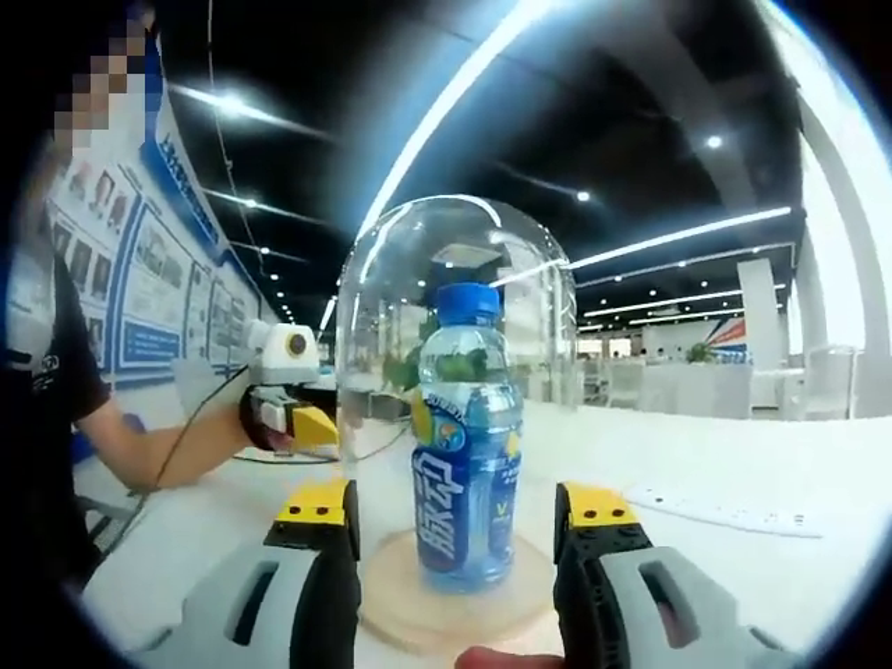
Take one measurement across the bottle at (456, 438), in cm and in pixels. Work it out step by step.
Real size: about 5.8 cm
Endpoints: (416, 438), (519, 438)
Size in the image = 519 - 416 = 103 px
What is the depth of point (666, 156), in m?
1.873
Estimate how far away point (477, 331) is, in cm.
16.7
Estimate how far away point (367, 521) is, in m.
0.268
